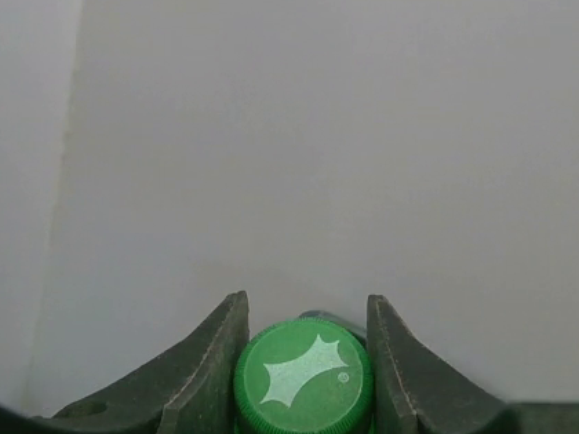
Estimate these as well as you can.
- Determine whether point x=320, y=230 is positioned at a distance of less than 90 cm from the camera.
- yes
- Depth reading at point x=481, y=383? I need it in centimeters.
- approx. 39.0 cm
- Tell me the distance from the viewpoint to point x=138, y=200. I need it in centimeters.
- approx. 45.8 cm
- I'm trying to figure out if point x=225, y=423 or point x=374, y=167 is closer to the camera. Which?
- point x=225, y=423
- In this picture, how far from the camera is point x=331, y=95? I need it in centimeters.
- approx. 37.8 cm
- Estimate how far from the lens point x=280, y=31 is. I need it in centimeters.
- approx. 38.0 cm
- Kindly provide the distance between point x=331, y=95 and point x=320, y=230. I need it in centimeters.
- approx. 9.9 cm
